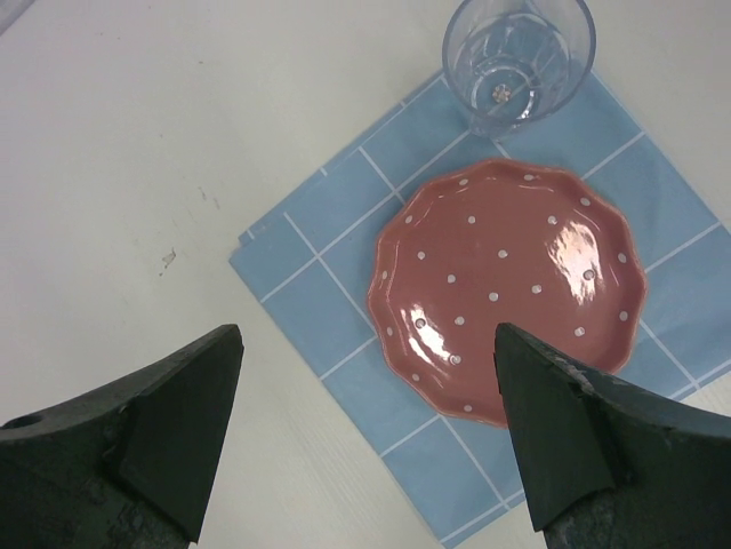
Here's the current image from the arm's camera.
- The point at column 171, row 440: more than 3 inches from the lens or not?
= yep
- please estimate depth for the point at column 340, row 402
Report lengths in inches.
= 14.7
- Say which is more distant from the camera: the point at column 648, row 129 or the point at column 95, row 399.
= point at column 648, row 129
